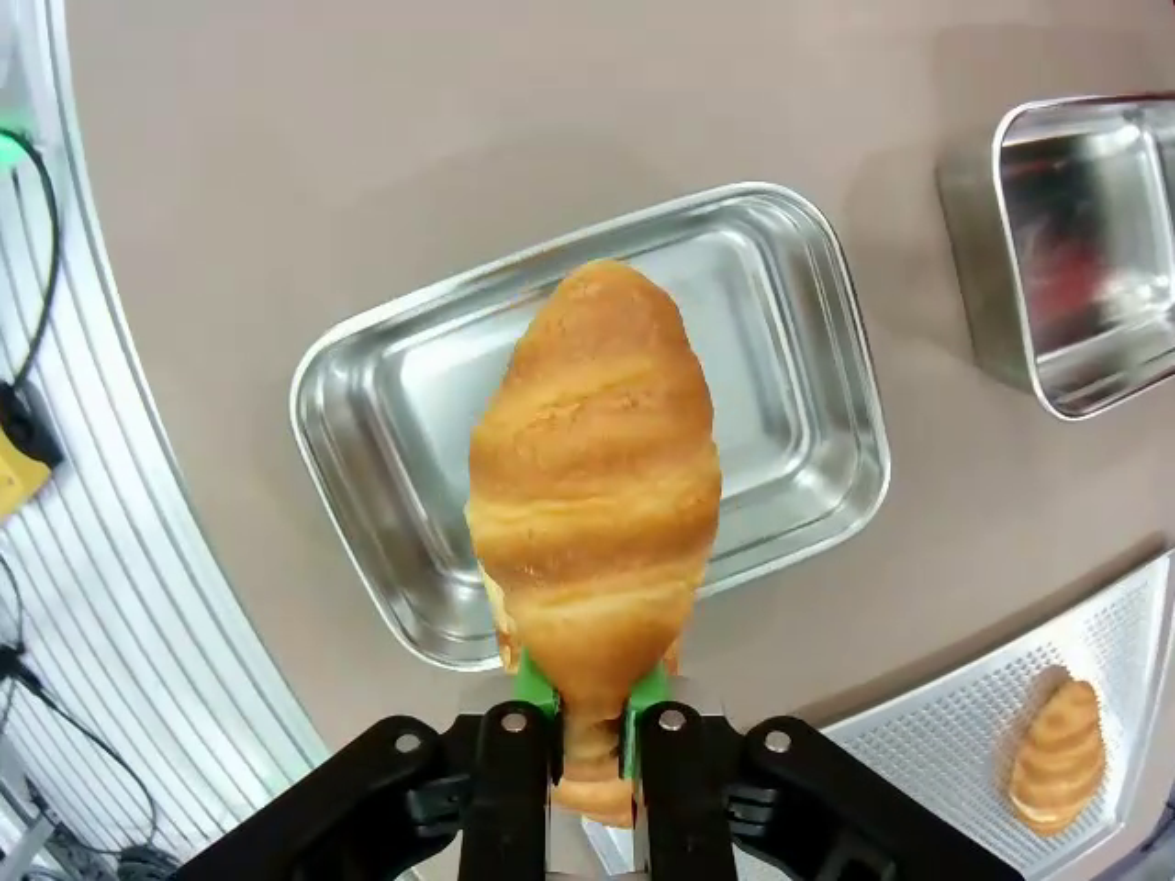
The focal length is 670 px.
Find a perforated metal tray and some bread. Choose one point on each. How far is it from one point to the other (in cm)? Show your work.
Perforated metal tray: pixel (944, 738), depth ≈ 32.5 cm
Bread: pixel (593, 454), depth ≈ 11.2 cm
Difference across the image ≈ 26.5 cm
Depth difference = 32.5 - 11.2 = 21.3 cm
Straight-line distance = √(difference across the image² + depth difference²) = √(26.5² + 21.3²) = 34.0 cm
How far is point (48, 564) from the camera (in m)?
0.409
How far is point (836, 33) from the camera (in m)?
0.223
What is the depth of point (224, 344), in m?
0.244
